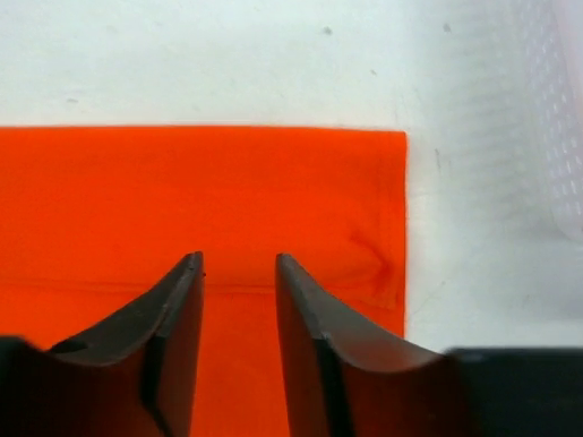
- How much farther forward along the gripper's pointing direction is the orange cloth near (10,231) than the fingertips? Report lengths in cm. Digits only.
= 9.5
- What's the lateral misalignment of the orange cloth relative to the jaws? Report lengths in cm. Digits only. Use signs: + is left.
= 15.2
